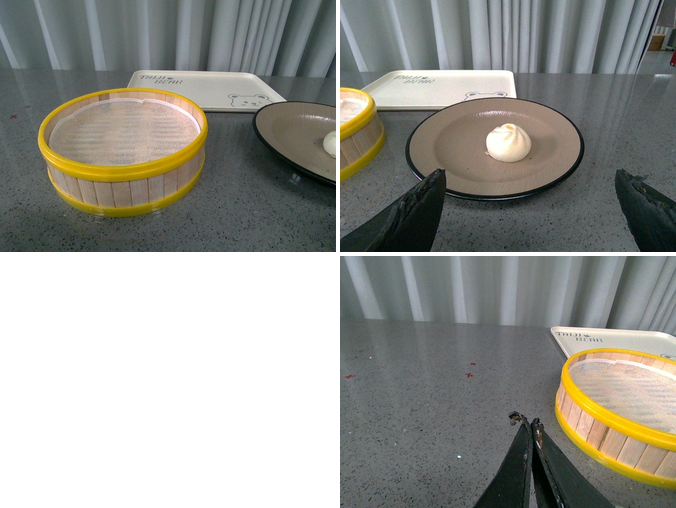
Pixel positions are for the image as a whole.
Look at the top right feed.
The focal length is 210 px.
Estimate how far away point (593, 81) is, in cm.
63.5
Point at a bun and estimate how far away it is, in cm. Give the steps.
Location: (509, 142)
Edges: (486, 143), (531, 143)
Span in the image = 531 − 486 = 45 px
Actual span ≈ 5.8 cm
Distance from the camera = focal length × actual span / span in the image = 210 × 5.8 / 45 = 27.1 cm
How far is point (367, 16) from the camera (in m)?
0.638
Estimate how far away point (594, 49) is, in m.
0.669
